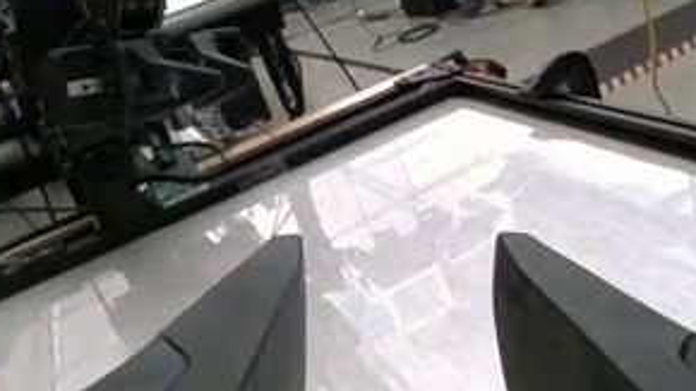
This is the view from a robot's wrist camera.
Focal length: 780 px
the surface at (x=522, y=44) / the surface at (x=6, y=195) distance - 363.5 cm
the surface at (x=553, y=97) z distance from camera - 70.3 cm
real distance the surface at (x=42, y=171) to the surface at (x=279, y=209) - 59.9 cm
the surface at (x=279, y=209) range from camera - 71.2 cm
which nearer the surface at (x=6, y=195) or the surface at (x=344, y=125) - The surface at (x=344, y=125)
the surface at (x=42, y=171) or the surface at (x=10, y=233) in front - The surface at (x=10, y=233)
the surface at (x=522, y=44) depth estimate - 435.8 cm
